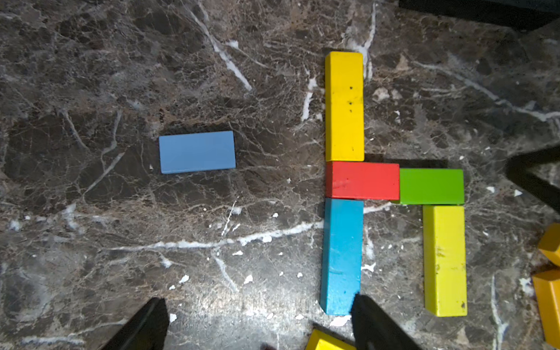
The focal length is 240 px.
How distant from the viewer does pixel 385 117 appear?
23.7cm

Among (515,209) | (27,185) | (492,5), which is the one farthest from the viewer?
(515,209)

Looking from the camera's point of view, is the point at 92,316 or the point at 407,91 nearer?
the point at 92,316

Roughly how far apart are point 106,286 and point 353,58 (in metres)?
0.28

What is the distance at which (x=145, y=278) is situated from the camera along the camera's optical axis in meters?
0.19

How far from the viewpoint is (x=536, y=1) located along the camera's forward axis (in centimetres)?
23.4

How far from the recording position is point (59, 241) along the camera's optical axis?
7.17 inches

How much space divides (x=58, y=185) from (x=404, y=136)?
12.11 inches

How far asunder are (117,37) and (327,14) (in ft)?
0.62

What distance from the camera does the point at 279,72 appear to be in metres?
0.22

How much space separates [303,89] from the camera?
0.22 metres

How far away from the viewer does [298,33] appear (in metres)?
0.22

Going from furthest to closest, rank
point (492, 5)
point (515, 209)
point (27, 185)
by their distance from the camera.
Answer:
1. point (515, 209)
2. point (492, 5)
3. point (27, 185)

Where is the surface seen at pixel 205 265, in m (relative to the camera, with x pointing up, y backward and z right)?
(-0.072, -0.203, -0.065)

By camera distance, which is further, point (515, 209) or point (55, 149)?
point (515, 209)

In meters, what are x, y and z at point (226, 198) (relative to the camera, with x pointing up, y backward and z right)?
(-0.019, -0.209, -0.048)

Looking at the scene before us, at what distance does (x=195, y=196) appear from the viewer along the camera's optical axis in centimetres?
20.4

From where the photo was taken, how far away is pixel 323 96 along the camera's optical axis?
0.23m

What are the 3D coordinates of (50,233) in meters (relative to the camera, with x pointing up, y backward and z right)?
(-0.045, -0.181, -0.188)

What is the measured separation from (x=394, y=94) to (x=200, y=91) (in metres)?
0.18

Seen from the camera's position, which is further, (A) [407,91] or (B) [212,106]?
(A) [407,91]

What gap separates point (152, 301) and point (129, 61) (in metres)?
0.20

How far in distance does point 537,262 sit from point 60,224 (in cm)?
43.3
